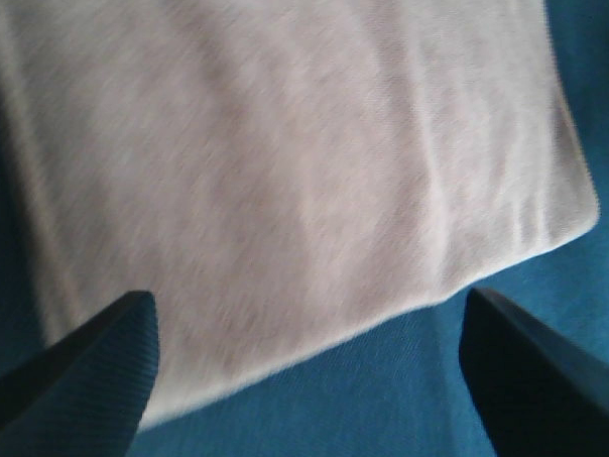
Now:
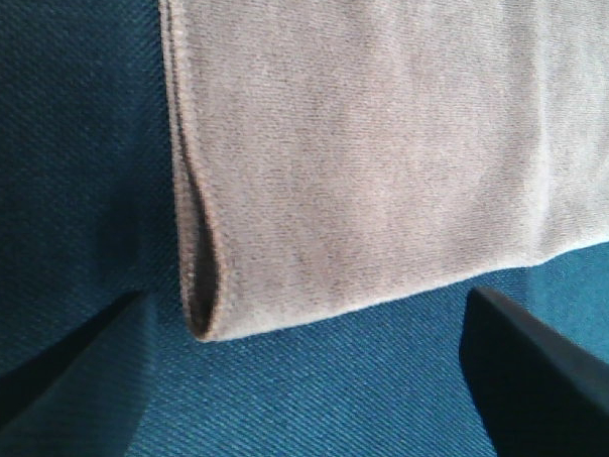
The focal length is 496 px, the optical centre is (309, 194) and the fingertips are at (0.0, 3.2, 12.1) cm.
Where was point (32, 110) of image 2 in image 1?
out of view
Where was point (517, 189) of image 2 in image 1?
[413, 230]
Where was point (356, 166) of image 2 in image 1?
[241, 235]
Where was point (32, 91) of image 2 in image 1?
out of view
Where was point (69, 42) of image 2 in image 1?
out of view
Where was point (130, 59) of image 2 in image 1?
out of view
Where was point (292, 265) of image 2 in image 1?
[178, 344]
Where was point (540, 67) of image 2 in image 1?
[421, 112]
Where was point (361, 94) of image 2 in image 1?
[238, 164]
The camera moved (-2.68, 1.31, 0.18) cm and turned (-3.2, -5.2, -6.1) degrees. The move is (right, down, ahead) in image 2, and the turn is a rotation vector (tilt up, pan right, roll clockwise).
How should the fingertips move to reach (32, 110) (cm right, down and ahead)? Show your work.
In image 1: out of view, so can't triangulate
Depth: about 12.7 cm
Right of the camera = (x - centre x) * depth / focal length = (32 - 309) * 12.7 / 496 = -7.1 cm
Down from the camera = (y - centre y) * depth / focal length = (110 - 194) * 12.7 / 496 = -2.2 cm
From the fingertips = (right, down, depth) - fingertips = (-7.1, -2.2, 12.7) - (0.0, 3.2, 12.1) = (-7.1, -5.4, 0.6) cm
Between the fingers? no
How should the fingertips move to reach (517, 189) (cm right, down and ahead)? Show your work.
In image 1: (413, 230)
Lens distortion: small
With the camera's turn undone = (413, 230) rotated by (3.2, 5.2, 6.1) degrees = (457, 216)
Shift in x = 457 - 517 = -60 px
Pixels from centre = 457 - 309 = 148 px
Depth = (focal length * move right - pixels from centre * move ahead) / shift = (496 * (-2.68) - 148 * 0.18) / (-60) = (-1329.28 - 26.64) / (-60) = -1355.92 / (-60) = 22.6 cm
Right of the camera = (x - centre x) * depth / focal length = (517 - 309) * 22.6 / 496 = 9.5 cm
Down from the camera = (y - centre y) * depth / focal length = (189 - 194) * 22.6 / 496 = -0.2 cm
From the fingertips = (right, down, depth) - fingertips = (9.5, -0.2, 22.6) - (0.0, 3.2, 12.1) = (9.5, -3.4, 10.5) cm
Between the fingers? no
